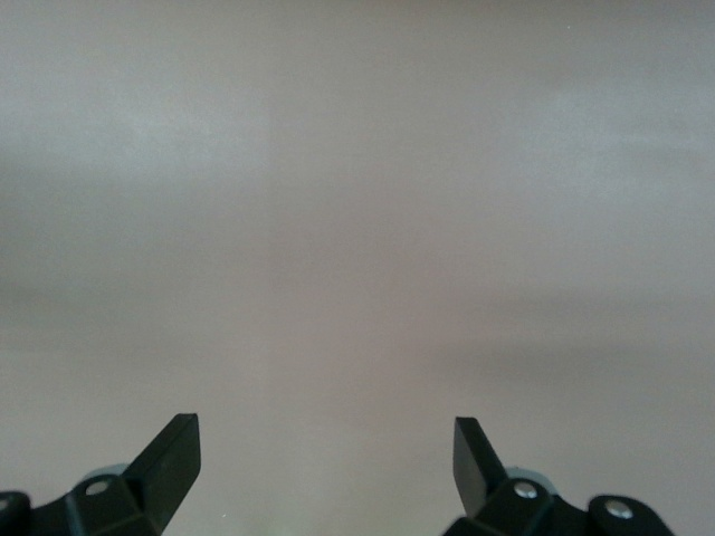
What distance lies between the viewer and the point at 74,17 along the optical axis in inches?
20.63

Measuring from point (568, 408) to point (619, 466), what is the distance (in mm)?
122

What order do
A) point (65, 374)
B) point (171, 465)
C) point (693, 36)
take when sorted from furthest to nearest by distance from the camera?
point (65, 374)
point (693, 36)
point (171, 465)

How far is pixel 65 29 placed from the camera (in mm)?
526

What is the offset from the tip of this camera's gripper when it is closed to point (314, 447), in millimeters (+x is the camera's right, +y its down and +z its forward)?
(-55, 195, 454)

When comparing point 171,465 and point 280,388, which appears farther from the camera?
point 280,388

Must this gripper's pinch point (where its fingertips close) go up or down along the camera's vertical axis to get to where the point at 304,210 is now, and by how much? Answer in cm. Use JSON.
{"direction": "up", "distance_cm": 13.7}

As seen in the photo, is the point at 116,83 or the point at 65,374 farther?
the point at 65,374

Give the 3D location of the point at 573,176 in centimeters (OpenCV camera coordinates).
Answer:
(27.4, -11.9, 55.1)

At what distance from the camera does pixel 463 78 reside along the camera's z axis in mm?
532

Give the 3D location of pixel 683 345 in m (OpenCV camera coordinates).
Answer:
(0.443, 0.104, 0.587)

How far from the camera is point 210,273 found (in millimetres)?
576

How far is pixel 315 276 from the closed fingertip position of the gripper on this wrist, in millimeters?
418

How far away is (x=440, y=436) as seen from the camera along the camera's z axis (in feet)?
2.011

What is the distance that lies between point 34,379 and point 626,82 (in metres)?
0.883

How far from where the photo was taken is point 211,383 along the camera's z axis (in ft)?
1.977

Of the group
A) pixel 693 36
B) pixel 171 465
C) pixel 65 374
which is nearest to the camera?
pixel 171 465

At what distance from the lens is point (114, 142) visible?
1.798ft

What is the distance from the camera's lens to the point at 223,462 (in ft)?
2.045

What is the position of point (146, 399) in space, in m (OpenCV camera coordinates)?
(-0.302, 0.183, 0.608)

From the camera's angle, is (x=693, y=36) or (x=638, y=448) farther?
(x=638, y=448)

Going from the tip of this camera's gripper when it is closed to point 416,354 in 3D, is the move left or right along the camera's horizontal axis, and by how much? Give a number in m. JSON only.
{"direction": "right", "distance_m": 0.087}

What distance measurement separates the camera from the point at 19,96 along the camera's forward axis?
54.0 centimetres

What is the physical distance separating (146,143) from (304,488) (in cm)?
52.5

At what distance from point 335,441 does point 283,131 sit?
431mm

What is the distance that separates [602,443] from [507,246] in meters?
0.323

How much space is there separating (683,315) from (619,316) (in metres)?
0.087
